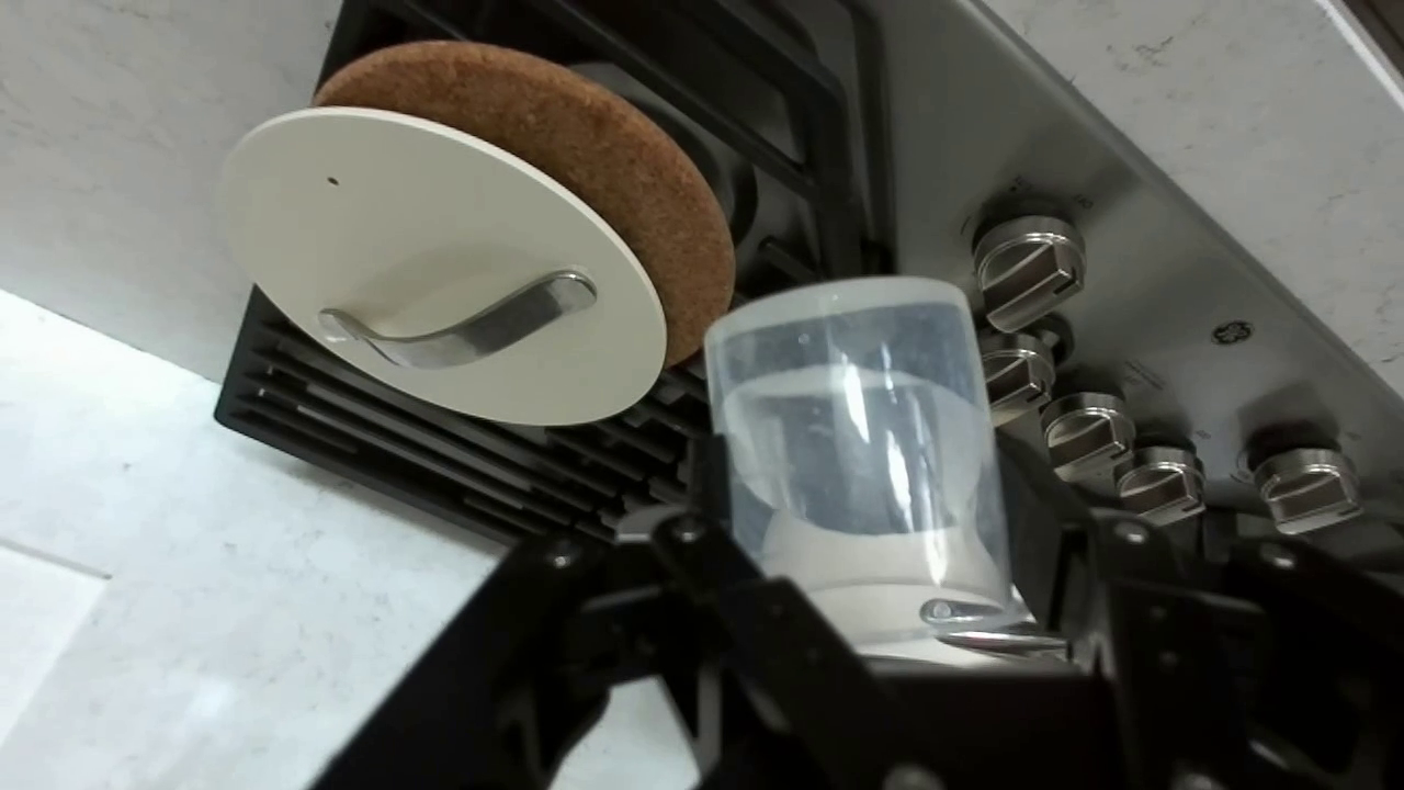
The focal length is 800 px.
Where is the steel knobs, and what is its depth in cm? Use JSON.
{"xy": [1032, 269], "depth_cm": 31.8}
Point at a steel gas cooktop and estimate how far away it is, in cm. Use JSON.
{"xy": [1153, 252], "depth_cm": 33.9}
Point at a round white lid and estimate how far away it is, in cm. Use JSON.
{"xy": [416, 241], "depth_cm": 33.4}
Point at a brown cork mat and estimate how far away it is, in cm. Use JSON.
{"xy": [625, 165], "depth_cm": 28.9}
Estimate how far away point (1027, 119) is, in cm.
30.4
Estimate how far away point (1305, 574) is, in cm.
11.1
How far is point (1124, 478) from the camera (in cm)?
42.8
